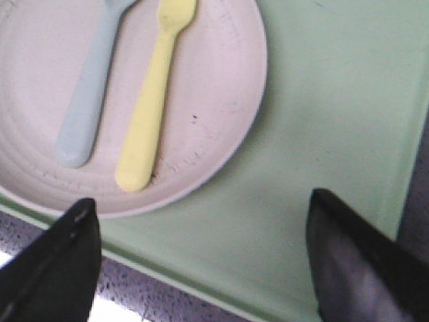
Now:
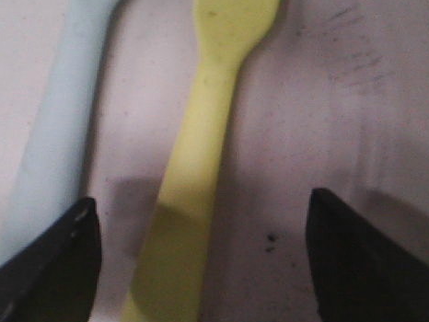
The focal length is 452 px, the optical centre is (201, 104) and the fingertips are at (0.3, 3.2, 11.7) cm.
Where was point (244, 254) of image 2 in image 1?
[181, 124]
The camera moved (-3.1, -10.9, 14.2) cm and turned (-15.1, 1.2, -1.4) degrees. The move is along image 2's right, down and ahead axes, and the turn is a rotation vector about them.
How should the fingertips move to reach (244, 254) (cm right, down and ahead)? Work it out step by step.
Same point in image 1: (181, 124)
Lens distortion: small
With the camera's turn undone = (181, 124) rotated by (15.1, -1.2, 1.4) degrees = (172, 3)
Disparity in y = 3 - 254 = -251 px
Pixels from centre = 3 - 104 = -101 px
Depth = (focal length * move down - pixels from centre * move ahead) / disparity = (452 * (-10.9) - (-101) * 14.2) / (-251) = (-4926.8 - (-1434.2)) / (-251) = -3492.6 / (-251) = 13.9 cm
Right of the camera = (x - centre x) * depth / focal length = (244 - 201) * 13.9 / 452 = 1.3 cm
Down from the camera = (y - centre y) * depth / focal length = (254 - 104) * 13.9 / 452 = 4.6 cm
Offset = (right, down, depth) - fingertips = (1.3, 4.6, 13.9) - (0.3, 3.2, 11.7) = (1.0, 1.4, 2.2) cm
Between the fingers? no
